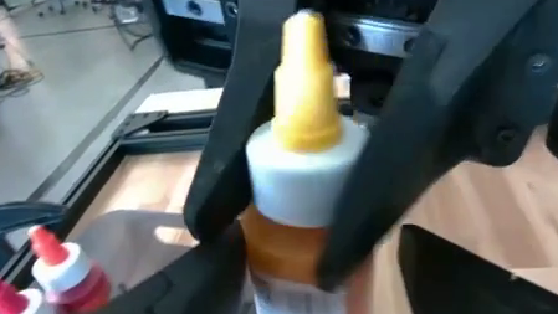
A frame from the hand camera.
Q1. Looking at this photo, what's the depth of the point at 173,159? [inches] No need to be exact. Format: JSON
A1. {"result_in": 20}

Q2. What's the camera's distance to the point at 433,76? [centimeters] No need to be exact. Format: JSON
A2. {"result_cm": 8}

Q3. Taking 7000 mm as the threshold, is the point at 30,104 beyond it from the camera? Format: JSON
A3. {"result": false}

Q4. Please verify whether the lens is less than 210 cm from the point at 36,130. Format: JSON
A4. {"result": false}

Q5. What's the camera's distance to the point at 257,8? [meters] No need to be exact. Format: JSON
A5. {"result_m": 0.11}

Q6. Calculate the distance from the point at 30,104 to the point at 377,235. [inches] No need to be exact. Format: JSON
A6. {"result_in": 144}

